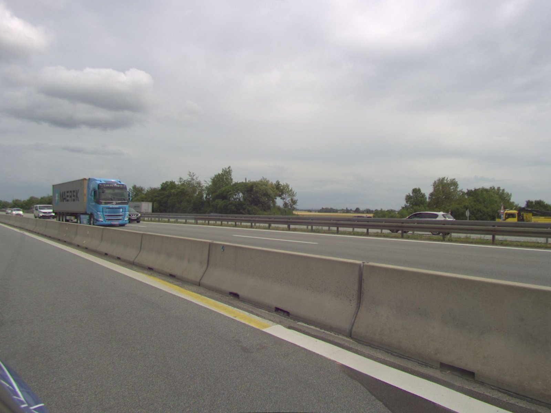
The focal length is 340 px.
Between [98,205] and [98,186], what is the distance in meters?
1.61

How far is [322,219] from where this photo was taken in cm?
2062

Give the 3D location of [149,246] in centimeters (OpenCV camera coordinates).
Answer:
(-315, 97, 869)

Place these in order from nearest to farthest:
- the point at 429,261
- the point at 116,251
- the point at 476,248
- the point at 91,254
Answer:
the point at 429,261 < the point at 116,251 < the point at 91,254 < the point at 476,248

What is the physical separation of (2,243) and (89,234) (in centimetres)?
531

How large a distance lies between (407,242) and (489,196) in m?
75.0

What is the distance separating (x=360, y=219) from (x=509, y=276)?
553 inches

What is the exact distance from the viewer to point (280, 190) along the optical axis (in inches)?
2951

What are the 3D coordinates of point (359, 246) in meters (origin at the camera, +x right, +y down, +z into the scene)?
(3.32, 1.55, 13.55)

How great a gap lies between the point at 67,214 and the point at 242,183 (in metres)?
44.2

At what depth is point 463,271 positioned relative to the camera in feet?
26.6

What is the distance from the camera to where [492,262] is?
9.43 metres

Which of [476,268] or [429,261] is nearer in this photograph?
[476,268]

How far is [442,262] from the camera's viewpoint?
9.51 meters

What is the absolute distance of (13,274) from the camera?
7816 mm

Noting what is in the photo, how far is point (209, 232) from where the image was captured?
22.0 metres

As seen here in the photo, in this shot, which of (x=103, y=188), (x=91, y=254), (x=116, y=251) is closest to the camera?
(x=116, y=251)

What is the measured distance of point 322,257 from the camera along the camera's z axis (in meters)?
10.3

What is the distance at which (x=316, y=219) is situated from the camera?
68.7ft

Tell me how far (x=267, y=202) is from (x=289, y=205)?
31.4 feet

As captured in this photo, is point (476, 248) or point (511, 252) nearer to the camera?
point (511, 252)

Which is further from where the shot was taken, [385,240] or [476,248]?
[385,240]

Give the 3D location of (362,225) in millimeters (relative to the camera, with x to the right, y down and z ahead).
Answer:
(4682, 970, 18271)
